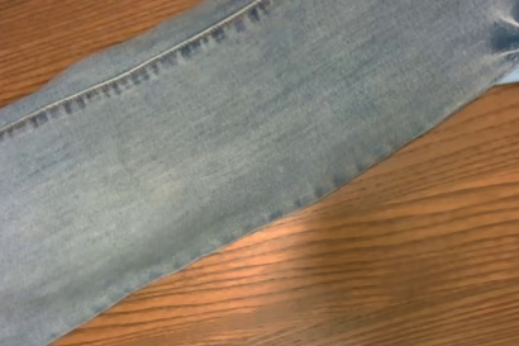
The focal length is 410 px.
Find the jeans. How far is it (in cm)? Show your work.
Pixel: (205, 127)
Endpoints: (118, 46), (226, 242)
Apparent span = √((226 - 118)² + (242 - 46)²) = 224 px
Physical span ≈ 16.0 cm
Depth = focal length × physical span / apparent span = 410 × 16.0 / 224 = 29.3 cm
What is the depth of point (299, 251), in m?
0.295
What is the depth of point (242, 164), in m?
0.292
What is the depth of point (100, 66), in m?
0.294
